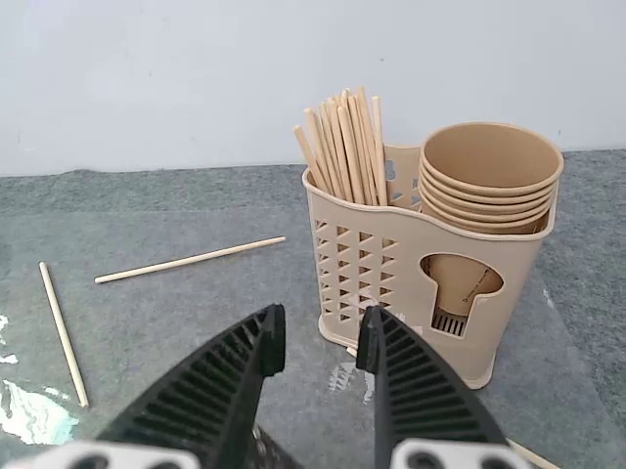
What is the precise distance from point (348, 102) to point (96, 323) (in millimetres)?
296

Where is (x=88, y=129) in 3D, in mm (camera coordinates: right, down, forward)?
(-285, -129, 540)

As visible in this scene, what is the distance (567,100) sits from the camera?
51.7 centimetres

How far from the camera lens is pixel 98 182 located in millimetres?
561

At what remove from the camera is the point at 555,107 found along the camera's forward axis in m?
0.524

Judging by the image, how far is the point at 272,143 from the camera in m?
0.554

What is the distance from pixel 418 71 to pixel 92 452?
19.68 inches

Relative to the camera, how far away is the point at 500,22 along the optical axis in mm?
463

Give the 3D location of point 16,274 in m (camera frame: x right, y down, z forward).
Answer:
(-0.312, 0.040, 0.450)

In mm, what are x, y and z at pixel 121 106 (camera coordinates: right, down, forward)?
(-236, -151, 520)

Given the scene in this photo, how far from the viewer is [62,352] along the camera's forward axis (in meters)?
0.377

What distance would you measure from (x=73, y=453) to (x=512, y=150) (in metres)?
0.262

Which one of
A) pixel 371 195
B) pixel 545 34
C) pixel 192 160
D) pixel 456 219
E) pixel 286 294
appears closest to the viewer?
pixel 456 219

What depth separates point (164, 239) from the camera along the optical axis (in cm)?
47.5

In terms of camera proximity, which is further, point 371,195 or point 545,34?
point 545,34

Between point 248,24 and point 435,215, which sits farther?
point 248,24

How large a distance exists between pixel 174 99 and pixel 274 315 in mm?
465

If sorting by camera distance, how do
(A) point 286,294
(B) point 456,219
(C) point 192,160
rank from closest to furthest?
(B) point 456,219 → (A) point 286,294 → (C) point 192,160

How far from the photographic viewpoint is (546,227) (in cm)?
23.2

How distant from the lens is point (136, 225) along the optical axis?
49.6cm

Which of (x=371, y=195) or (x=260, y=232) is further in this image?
(x=260, y=232)

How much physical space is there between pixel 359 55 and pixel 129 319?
1.171 feet

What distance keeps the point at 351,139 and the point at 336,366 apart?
0.590 feet
